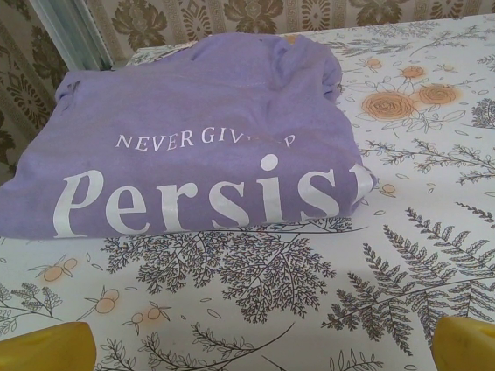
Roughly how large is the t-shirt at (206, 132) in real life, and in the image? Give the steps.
Real size ≈ 22.5 cm
Endpoints: (27, 148), (348, 120)
Apparent size = √((348 - 27)² + (148 - 120)²) = 322 px
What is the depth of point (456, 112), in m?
0.255
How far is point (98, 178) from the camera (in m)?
0.207
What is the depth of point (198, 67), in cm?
25.9
